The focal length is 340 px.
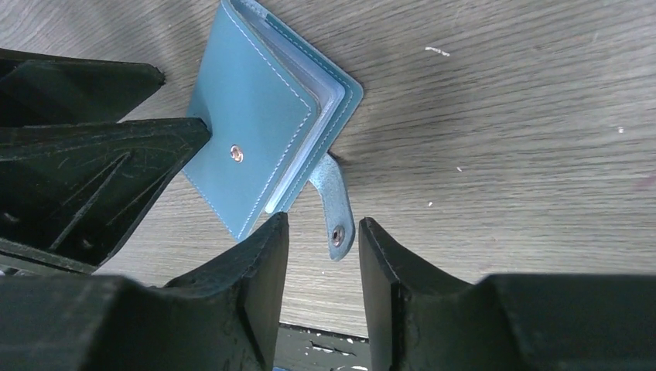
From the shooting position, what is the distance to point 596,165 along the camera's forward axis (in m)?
0.126

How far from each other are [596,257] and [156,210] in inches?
11.57

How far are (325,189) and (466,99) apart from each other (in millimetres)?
77

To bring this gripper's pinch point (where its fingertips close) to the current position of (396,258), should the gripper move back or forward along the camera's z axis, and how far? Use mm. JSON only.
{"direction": "back", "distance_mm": 54}

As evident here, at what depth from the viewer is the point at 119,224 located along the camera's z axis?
0.155 meters

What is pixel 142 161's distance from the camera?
15.0 cm

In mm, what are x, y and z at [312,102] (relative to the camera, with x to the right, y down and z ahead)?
(-7, -32, 126)

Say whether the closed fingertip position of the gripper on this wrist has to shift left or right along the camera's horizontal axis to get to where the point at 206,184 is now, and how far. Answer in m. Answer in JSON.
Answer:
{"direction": "left", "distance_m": 0.065}

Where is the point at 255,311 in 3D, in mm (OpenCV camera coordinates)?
(-19, 31, 84)

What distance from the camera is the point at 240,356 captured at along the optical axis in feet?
0.234

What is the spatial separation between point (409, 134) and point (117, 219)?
0.141 metres

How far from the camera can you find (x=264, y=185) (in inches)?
6.12

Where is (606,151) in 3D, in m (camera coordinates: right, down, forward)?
(0.102, -0.013, 0.122)

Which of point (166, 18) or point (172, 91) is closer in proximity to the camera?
point (166, 18)

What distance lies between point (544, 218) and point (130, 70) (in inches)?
8.82

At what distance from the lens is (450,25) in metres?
0.125

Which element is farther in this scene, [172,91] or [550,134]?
[172,91]

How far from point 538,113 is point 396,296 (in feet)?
0.331

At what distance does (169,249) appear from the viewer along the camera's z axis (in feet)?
0.981

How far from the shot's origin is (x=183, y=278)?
81 millimetres

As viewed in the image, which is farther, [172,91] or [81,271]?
[172,91]

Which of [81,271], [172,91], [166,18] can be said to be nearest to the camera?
[81,271]

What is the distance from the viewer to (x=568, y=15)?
10.9 cm

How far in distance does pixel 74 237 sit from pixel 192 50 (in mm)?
111

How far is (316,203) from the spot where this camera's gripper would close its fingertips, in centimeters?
4.8

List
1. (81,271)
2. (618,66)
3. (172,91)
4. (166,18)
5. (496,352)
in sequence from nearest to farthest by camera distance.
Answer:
(496,352)
(618,66)
(81,271)
(166,18)
(172,91)

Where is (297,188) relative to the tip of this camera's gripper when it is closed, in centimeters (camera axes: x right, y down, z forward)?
(-1.3, -1.6, 1.8)
